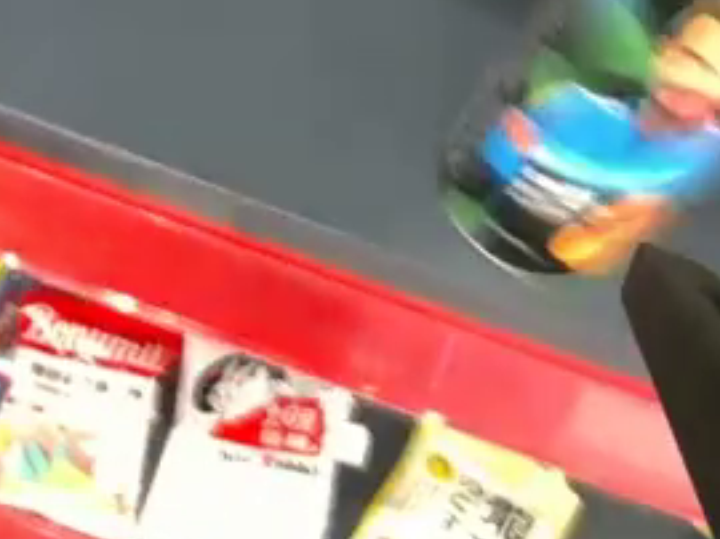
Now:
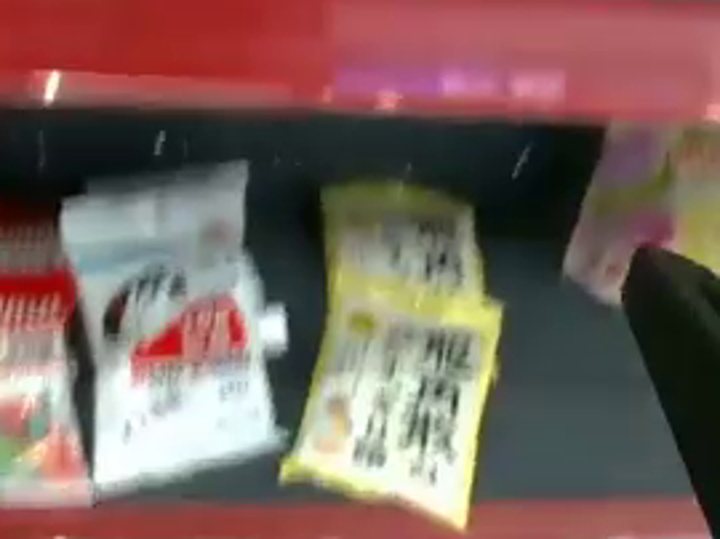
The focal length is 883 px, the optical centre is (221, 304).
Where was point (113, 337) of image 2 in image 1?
[202, 400]
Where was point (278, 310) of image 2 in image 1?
[362, 430]
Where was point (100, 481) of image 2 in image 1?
[144, 528]
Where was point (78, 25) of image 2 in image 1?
[270, 300]
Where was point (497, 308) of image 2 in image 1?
[572, 500]
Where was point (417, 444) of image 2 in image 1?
out of view
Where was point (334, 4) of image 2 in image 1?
[522, 366]
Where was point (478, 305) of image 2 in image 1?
[558, 485]
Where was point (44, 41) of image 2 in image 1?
[232, 301]
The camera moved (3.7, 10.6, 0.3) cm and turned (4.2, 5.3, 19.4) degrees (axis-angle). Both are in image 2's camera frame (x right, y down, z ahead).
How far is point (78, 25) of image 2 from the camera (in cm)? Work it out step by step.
Match in image 1: (270, 300)
Lens distortion: small
With the camera's turn undone = (270, 300) rotated by (-4.2, -5.3, -19.4) degrees = (197, 361)
Parallax in y = 361 - 25 = 336 px
Pixels from centre = 361 - 304 = 57 px
Depth = (focal length * move down - pixels from centre * move ahead) / parallax = (883 * 10.6 - 57 * 0.3) / 336 = (9359.8 - 17.1) / 336 = 9342.7 / 336 = 27.8 cm
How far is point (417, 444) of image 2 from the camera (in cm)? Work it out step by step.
Match in image 1: out of view, so can't triangulate
Depth by eye ≈ 62.4 cm
